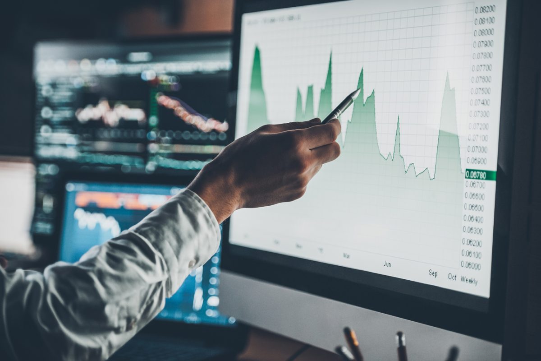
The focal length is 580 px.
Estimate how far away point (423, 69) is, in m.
0.653
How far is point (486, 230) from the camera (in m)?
0.602
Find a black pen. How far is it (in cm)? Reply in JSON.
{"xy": [342, 106], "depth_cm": 69.0}
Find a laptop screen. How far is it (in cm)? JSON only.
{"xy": [121, 214], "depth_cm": 97.1}
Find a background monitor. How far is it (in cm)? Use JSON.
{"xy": [125, 111], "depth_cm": 128.0}
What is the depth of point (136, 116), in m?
1.270
